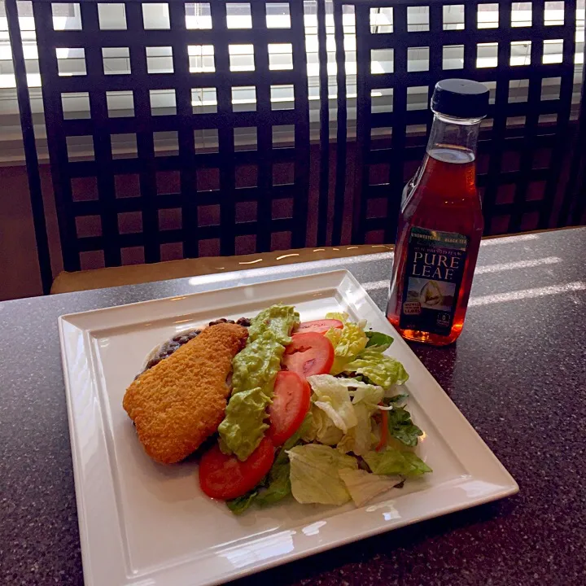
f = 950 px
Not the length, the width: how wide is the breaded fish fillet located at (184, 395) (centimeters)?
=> around 6.3 cm
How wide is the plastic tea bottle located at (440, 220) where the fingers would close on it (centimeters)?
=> around 6.4 cm
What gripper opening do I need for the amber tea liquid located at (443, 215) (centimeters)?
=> around 6.4 cm
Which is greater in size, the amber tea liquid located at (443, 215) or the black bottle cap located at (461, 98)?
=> the amber tea liquid
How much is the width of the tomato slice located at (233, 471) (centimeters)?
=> around 5.3 cm
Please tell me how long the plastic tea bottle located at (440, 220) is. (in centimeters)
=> around 20.5 cm
